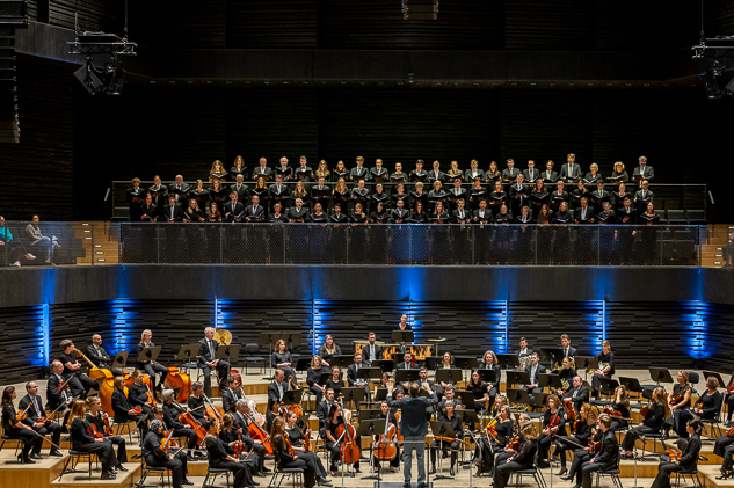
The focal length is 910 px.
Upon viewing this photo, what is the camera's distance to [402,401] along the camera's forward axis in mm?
13916

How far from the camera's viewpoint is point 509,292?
2196 centimetres

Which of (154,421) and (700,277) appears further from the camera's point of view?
(700,277)

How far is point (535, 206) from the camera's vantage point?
2238cm

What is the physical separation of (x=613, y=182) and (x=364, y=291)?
691 centimetres

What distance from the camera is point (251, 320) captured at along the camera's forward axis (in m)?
22.7

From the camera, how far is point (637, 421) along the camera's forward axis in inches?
698

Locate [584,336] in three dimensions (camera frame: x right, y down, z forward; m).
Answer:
(5.41, 2.30, 22.39)

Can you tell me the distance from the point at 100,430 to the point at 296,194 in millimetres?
8778

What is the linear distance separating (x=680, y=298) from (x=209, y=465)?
499 inches

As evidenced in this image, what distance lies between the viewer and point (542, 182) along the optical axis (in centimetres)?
2213

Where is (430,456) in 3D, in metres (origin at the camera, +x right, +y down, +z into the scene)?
(1.08, 3.60, 15.43)

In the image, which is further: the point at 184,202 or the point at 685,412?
the point at 184,202

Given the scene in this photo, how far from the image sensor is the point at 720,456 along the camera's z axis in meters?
15.0

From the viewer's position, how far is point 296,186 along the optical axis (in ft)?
74.3

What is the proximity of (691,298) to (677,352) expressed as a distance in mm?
1486

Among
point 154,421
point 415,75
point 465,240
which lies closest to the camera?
point 154,421

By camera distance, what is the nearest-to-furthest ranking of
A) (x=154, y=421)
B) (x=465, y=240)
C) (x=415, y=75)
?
(x=154, y=421)
(x=465, y=240)
(x=415, y=75)

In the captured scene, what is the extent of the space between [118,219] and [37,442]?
9.45 m

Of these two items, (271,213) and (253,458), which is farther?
(271,213)

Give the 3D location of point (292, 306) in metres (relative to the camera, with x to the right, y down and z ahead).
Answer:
(-1.82, 1.54, 22.54)

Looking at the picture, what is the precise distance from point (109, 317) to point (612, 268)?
1237cm

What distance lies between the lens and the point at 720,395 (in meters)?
16.0
